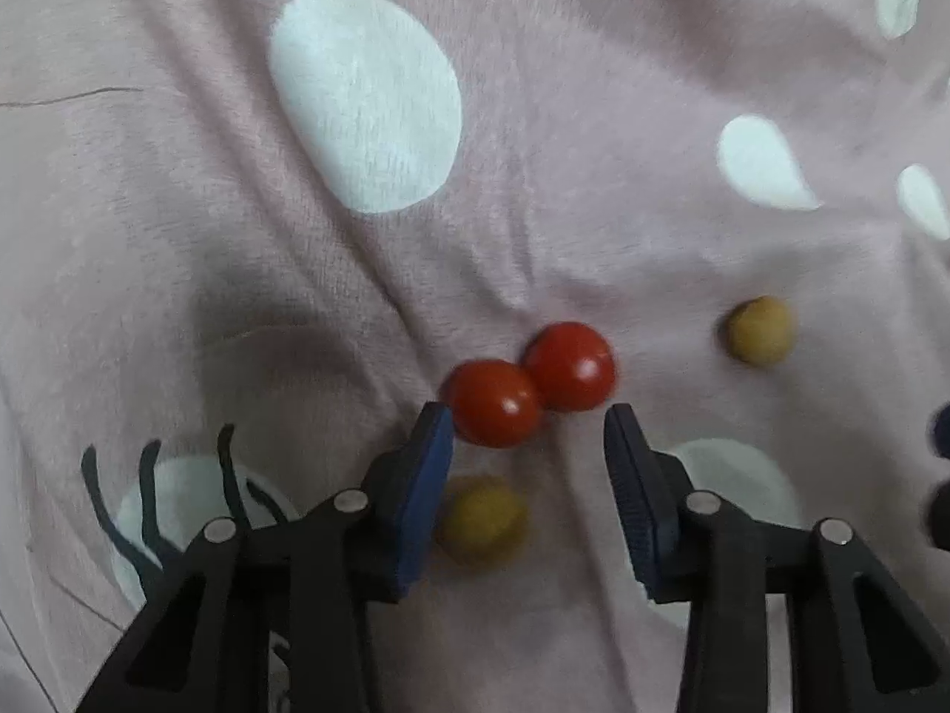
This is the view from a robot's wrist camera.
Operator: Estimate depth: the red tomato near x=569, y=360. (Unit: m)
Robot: Maybe 0.143 m.
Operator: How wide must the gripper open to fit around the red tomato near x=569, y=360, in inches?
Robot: 1.1 in or so.
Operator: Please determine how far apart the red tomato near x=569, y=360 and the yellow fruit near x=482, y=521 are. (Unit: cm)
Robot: approx 5.7 cm
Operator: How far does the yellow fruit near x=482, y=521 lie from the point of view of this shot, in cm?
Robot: Somewhere near 11.3 cm.
